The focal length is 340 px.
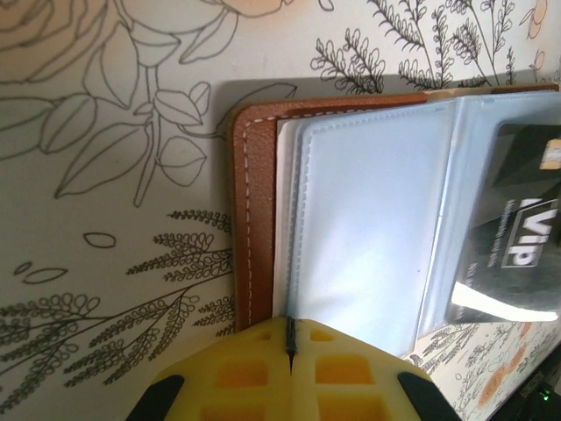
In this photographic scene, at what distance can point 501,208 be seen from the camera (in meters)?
0.130

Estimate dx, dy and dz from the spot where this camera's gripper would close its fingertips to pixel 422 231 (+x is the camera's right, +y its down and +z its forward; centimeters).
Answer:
(4.4, -2.8, 1.8)

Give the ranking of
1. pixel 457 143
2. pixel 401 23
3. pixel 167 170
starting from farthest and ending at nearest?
pixel 457 143
pixel 401 23
pixel 167 170

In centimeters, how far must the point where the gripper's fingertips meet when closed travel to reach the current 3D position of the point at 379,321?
3.7

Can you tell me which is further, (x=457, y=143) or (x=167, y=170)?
(x=457, y=143)

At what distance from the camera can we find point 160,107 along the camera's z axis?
60 mm

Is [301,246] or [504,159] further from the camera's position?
[504,159]

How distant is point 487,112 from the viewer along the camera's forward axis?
0.367 feet

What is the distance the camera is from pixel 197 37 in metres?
0.060

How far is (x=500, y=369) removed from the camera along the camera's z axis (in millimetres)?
273

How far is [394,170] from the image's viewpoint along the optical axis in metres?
0.092

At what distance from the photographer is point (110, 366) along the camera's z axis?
0.071 meters

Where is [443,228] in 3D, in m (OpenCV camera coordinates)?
(0.056, 0.006, 0.119)

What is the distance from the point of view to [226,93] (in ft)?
0.217

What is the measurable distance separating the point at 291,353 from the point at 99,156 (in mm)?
52

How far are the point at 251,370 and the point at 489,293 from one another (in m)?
0.120

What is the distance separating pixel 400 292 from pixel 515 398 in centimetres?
34.0

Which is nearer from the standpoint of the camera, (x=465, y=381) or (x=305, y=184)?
(x=305, y=184)

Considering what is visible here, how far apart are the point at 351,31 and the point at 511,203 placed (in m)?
0.096

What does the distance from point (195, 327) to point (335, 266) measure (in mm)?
39

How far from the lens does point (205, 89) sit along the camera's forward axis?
0.064 meters

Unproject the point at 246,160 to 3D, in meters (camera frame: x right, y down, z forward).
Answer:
(-0.007, -0.010, 0.070)

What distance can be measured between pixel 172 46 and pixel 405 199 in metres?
0.073

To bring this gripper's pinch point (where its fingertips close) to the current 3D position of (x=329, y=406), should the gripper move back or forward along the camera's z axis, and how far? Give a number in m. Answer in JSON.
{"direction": "back", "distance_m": 0.036}

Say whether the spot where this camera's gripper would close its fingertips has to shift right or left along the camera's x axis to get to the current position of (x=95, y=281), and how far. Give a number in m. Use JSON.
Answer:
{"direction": "left", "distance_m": 0.037}

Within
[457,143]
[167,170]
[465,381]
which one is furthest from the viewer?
[465,381]

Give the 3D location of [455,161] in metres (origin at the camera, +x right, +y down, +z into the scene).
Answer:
(0.056, -0.016, 0.111)
